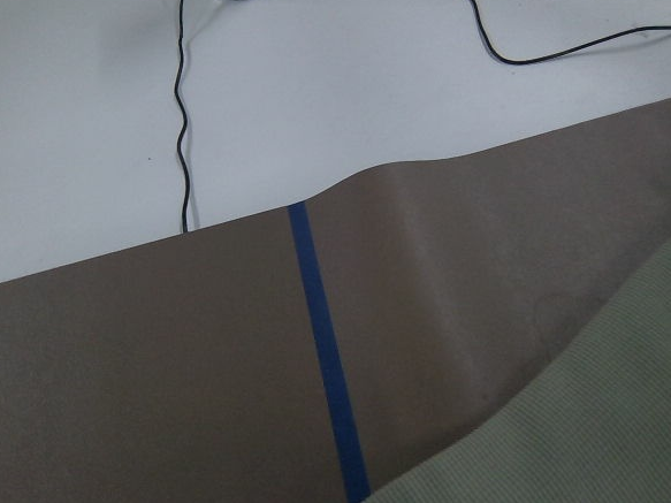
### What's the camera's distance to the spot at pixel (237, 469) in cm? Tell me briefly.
Looks like 24.4 cm.

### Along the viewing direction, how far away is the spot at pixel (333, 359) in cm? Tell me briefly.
Depth: 26.5 cm.

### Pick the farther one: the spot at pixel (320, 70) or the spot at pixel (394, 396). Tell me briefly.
The spot at pixel (320, 70).

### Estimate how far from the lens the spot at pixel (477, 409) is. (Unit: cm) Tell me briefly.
Around 24.7 cm.

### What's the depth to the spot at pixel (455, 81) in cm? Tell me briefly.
Somewhere near 39.4 cm.

